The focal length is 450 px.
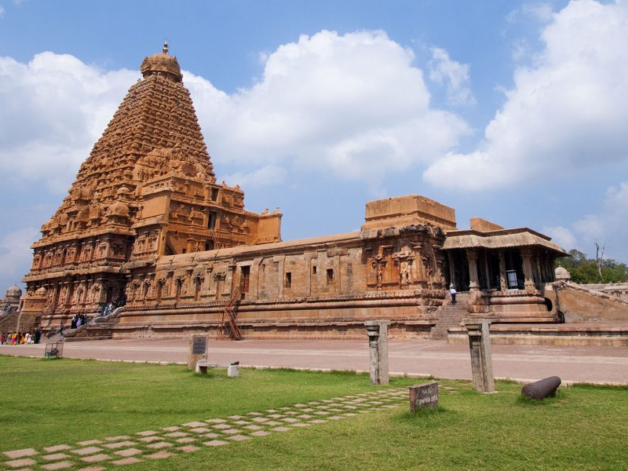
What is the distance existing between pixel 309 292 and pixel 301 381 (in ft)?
59.2

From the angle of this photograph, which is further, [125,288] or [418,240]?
[125,288]

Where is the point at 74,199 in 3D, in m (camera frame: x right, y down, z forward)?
(-27.11, -4.04, 51.27)

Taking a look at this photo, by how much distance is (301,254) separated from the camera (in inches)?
1150

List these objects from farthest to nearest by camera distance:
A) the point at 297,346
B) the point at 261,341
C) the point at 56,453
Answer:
the point at 261,341, the point at 297,346, the point at 56,453

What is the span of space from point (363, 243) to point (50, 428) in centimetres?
2169

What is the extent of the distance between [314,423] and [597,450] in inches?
131

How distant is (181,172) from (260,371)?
3560 centimetres

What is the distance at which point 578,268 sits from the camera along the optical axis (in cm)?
6616

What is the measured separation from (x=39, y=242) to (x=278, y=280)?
36.9 metres

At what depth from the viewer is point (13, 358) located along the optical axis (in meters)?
18.8

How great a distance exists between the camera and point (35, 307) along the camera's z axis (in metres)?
45.8

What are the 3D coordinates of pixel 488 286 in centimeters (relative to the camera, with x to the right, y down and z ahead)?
(1001, 295, 2569)

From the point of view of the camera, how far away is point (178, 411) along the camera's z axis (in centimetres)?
698

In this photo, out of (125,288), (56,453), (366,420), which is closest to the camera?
(56,453)

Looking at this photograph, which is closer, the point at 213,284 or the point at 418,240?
the point at 418,240

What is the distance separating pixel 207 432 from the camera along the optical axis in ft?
18.9

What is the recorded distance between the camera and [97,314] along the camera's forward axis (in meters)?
41.1

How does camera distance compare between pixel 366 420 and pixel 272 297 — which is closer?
pixel 366 420

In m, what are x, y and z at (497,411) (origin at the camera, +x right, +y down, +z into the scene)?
(2.65, 2.55, 6.47)

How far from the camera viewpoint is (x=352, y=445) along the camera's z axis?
503 cm

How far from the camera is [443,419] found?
605 cm

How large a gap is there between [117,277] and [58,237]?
11.5 m
